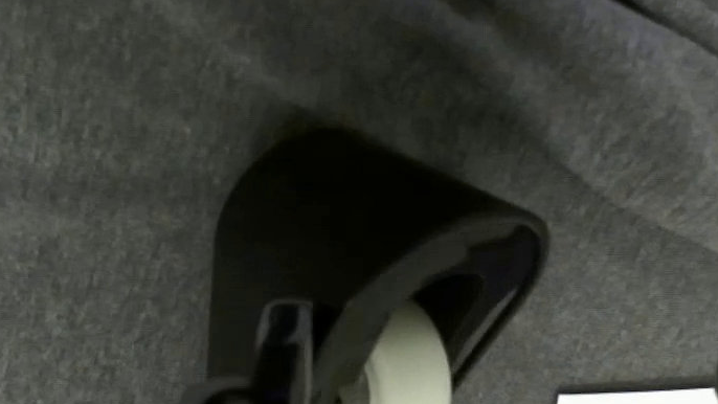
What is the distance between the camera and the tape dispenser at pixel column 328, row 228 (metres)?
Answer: It's about 0.193 metres away.
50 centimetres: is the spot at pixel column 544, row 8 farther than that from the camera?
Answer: No.
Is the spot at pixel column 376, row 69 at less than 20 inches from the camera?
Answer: Yes.
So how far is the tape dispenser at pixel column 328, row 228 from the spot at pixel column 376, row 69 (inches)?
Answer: Looks like 2.1 inches.
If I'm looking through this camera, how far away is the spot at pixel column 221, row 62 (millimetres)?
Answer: 214 millimetres.
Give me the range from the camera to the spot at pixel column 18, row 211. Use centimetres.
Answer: The camera is 22.2 centimetres from the spot at pixel column 18, row 211.
